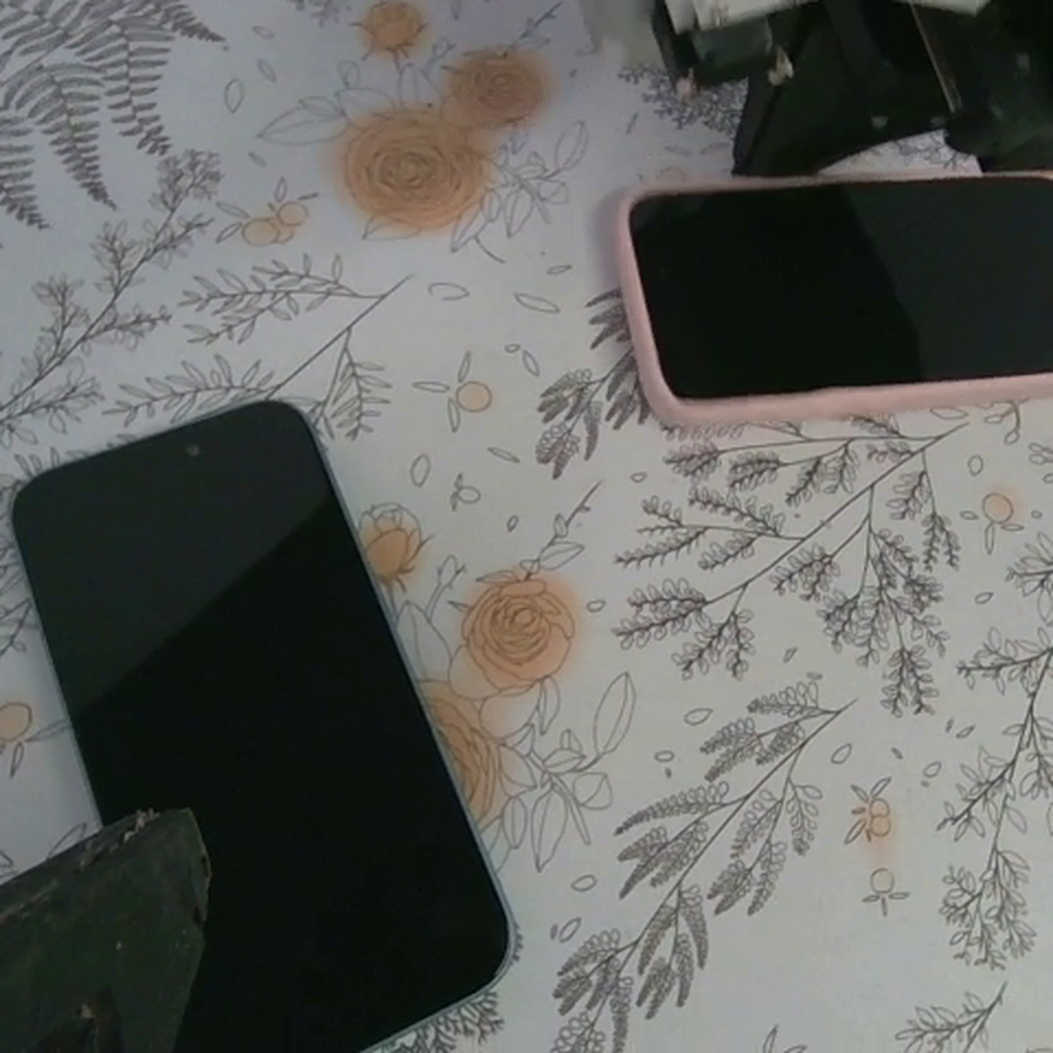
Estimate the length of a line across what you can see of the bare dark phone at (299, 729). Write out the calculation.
Physical size ≈ 6.9 cm
Endpoints: (96, 796), (415, 692)
Size in the image = √((415 - 96)² + (796 - 692)²) = 336 px
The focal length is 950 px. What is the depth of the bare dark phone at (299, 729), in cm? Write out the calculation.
Distance from the camera = focal length · physical size / size in the image = 950 · 6.9 / 336 = 19.5 cm
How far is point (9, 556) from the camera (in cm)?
22.2
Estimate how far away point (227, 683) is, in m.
0.211
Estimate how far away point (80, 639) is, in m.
0.209
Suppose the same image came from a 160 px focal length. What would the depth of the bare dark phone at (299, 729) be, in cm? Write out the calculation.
Distance from the camera = focal length · physical size / size in the image = 160 · 6.9 / 336 = 3.3 cm
